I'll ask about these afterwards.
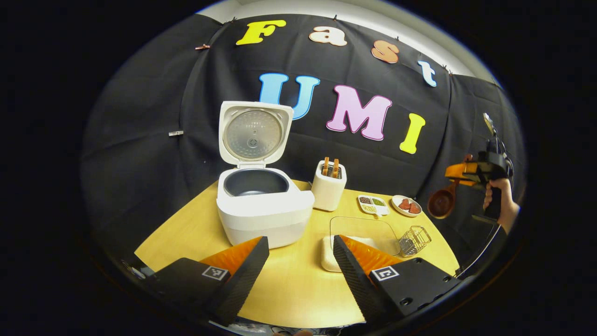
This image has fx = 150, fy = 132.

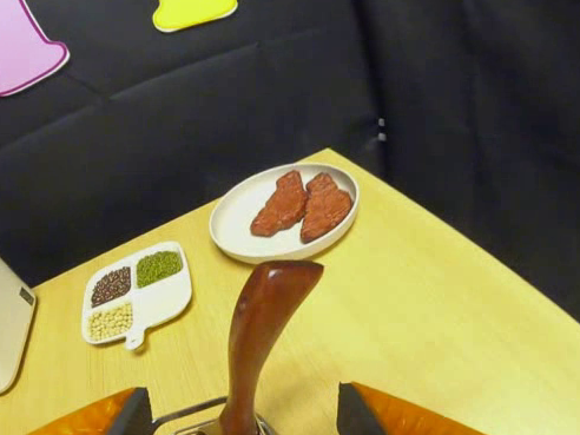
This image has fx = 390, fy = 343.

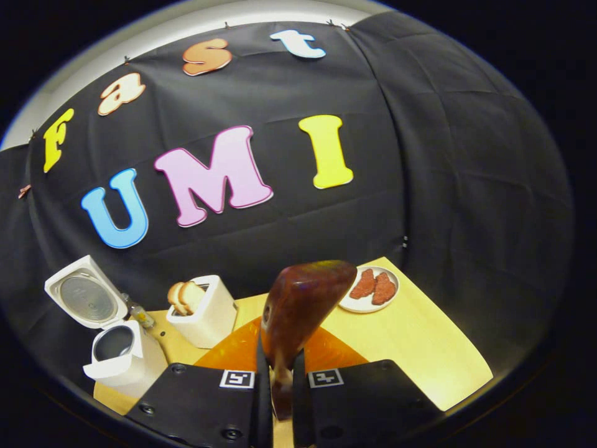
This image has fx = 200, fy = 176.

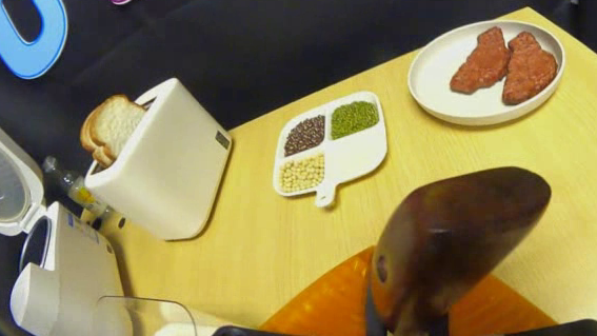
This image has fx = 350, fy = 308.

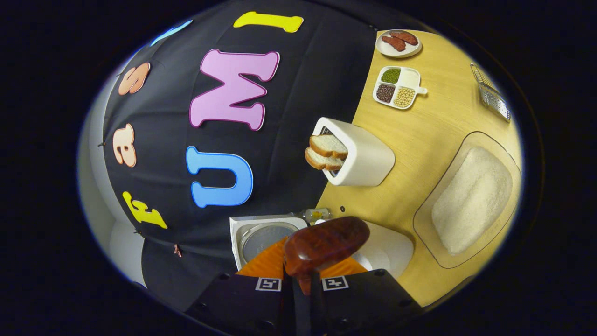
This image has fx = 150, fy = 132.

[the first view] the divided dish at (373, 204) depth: 660 millimetres
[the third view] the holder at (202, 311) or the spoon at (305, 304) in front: the spoon
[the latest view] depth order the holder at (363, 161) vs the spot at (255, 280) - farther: the holder at (363, 161)
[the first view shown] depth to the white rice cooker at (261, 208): 283 millimetres
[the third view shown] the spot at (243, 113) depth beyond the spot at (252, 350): 492 millimetres
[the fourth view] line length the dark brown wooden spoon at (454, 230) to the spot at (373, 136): 332 millimetres
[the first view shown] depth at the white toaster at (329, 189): 548 millimetres
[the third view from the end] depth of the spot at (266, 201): 680 millimetres
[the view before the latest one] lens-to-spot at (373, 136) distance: 382 millimetres
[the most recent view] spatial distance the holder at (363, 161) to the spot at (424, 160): 161 millimetres
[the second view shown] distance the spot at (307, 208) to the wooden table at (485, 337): 277 millimetres
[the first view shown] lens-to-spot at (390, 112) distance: 689 millimetres
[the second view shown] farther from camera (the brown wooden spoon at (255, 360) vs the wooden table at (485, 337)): the wooden table
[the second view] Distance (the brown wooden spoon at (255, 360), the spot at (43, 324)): 452 millimetres
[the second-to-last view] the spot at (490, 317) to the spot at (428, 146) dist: 285 millimetres
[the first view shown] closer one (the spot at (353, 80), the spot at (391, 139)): the spot at (353, 80)
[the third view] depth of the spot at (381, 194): 803 millimetres
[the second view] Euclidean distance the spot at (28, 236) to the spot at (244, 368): 624 millimetres
